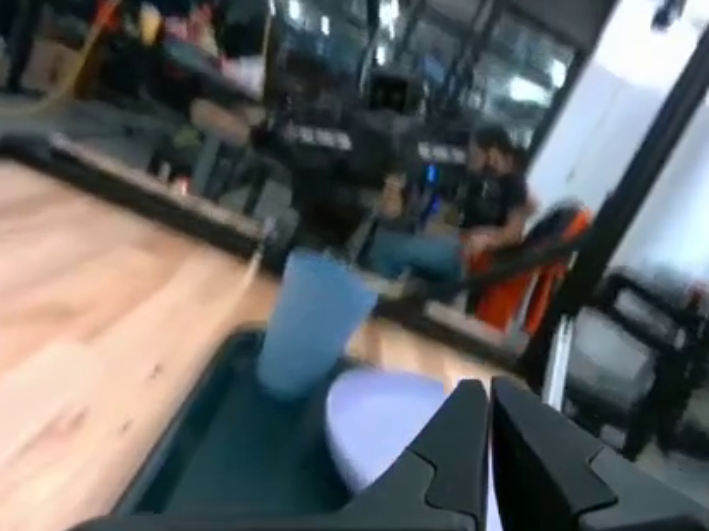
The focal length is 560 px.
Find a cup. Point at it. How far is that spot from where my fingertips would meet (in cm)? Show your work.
Where the fingertips would meet: at (486, 403), depth ≈ 11.0 cm
Cup: at (328, 299), depth ≈ 44.5 cm
Forward = object depth − fingertip depth = 44.5 − 11.0 = 33.5 cm
Right of the fingertips ≈ -9.4 cm
Down from the fingertips ≈ -2.5 cm
Distance = √(forward² + right² + down²) = √(33.5² + (-9.4)² + (-2.5)²) = 34.9 cm
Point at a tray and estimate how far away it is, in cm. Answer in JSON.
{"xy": [240, 462], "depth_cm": 37.7}
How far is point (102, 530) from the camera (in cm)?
3.5
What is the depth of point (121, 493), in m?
0.310
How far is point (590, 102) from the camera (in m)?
4.311
